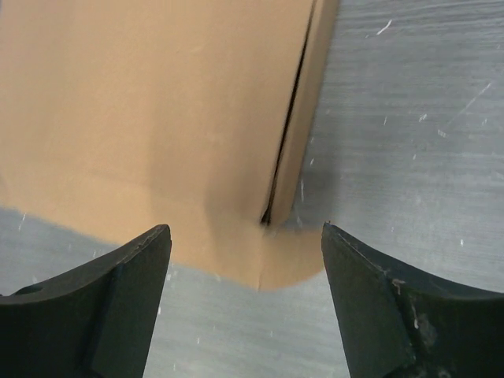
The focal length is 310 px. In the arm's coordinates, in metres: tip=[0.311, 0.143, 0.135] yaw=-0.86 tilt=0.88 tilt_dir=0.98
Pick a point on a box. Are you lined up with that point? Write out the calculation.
Box: pixel (151, 112)
Going straight down, the gripper lands at: (286, 209)
Error right in the image ≈ -0.086 m
Error up in the image ≈ 0.073 m
Image right, in the arm's axes = (cos(yaw), sin(yaw)) = (cos(-0.86), sin(-0.86)) = (0.652, -0.758)
Image up, in the arm's axes = (-sin(yaw), cos(yaw)) = (0.758, 0.652)
Move = error right · image right + error up · image up = -0.086 · (0.652, -0.758) + 0.073 · (0.758, 0.652) = (-0.001, 0.113) m
Goal = tip + move = (0.311, 0.143) + (-0.001, 0.113) = (0.310, 0.256) m
Length of the move = √((-0.001)² + 0.113²) = 0.113 m
Lined up (within 0.02 m)? 0.113 ≥ 0.02, so no
